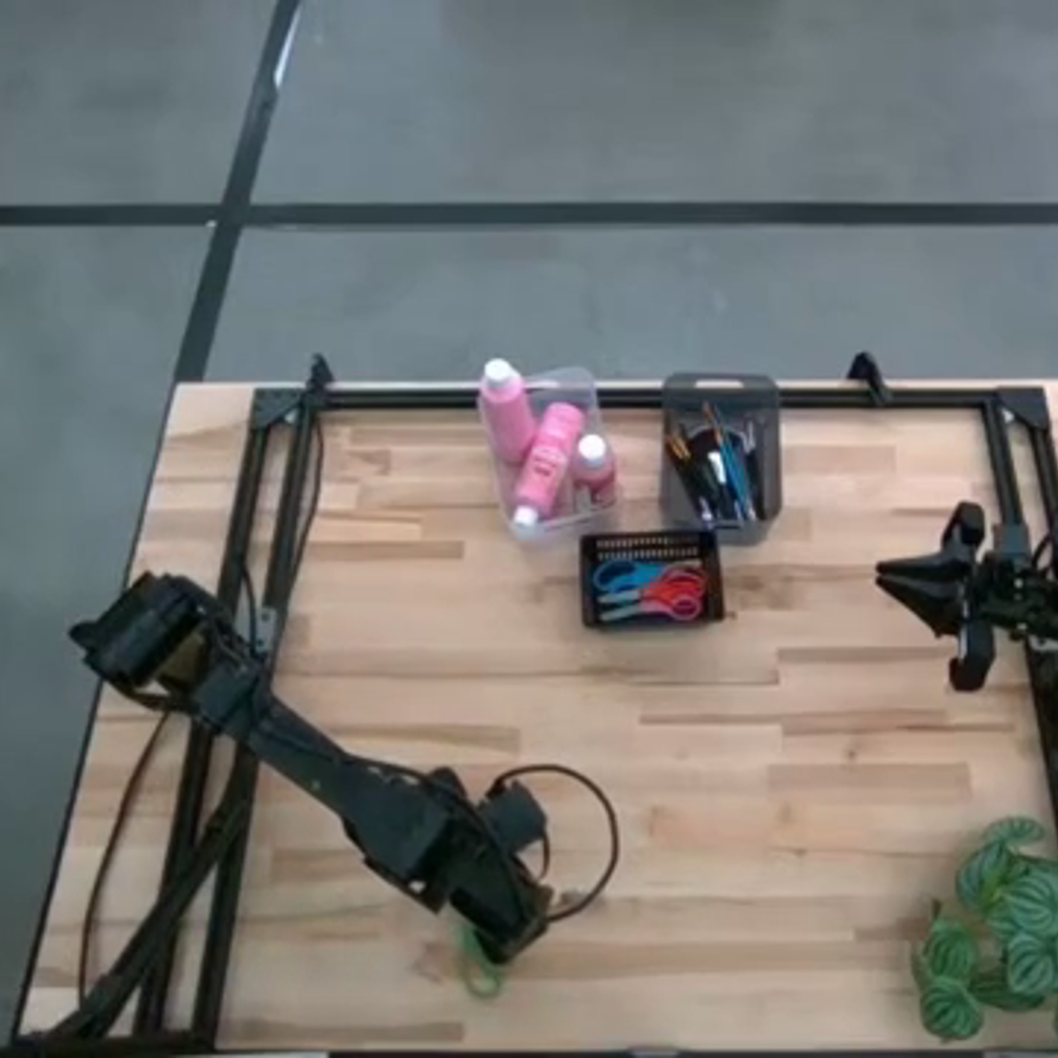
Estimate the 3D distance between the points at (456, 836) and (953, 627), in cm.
47.4
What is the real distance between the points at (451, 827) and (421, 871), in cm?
3.8
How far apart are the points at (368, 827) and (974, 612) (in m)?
0.546
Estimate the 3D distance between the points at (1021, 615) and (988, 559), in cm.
5.8
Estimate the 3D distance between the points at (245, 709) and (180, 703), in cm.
4.3
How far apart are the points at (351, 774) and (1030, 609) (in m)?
0.600
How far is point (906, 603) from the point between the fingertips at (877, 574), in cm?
3.8
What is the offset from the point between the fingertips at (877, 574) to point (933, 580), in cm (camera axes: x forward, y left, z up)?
1.1, -5.6, -0.6
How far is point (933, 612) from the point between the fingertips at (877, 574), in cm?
6.2
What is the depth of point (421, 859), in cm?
71.3
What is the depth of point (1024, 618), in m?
0.853
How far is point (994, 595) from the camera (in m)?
0.840
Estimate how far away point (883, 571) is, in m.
0.891
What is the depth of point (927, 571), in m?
0.887
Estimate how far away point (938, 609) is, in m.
0.874
